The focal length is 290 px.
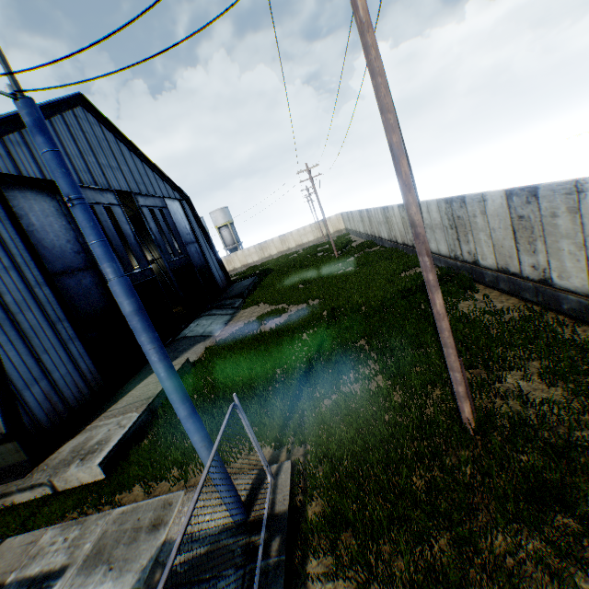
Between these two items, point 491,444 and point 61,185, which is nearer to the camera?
point 61,185

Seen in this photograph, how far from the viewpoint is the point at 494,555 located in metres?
3.87

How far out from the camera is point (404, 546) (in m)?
4.25

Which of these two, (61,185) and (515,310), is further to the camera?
(515,310)

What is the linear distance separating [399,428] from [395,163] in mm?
5248

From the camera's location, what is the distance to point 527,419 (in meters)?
5.82

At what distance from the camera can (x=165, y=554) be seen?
18.6 feet

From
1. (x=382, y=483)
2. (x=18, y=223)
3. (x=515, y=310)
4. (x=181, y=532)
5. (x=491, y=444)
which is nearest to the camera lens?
(x=181, y=532)

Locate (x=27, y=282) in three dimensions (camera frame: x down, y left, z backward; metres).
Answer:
(-0.50, 10.87, -11.97)

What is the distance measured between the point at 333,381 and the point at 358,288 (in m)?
9.02

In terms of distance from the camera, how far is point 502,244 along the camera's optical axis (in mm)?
10086

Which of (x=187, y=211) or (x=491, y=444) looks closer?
(x=491, y=444)

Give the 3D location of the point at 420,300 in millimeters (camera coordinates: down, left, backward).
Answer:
(254, -5339, -12516)

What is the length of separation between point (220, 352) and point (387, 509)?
11.3m

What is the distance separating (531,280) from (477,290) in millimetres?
2418

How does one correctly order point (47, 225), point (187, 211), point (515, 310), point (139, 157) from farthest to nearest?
point (187, 211) > point (139, 157) > point (47, 225) > point (515, 310)

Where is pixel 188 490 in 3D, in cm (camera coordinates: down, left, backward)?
(468, 253, -702)

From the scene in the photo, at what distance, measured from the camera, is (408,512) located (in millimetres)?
4508

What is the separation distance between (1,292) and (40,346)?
2393 mm

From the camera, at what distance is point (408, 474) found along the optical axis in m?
5.39

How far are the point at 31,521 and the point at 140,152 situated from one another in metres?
25.0

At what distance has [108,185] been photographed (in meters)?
19.3

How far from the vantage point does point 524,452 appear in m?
4.91
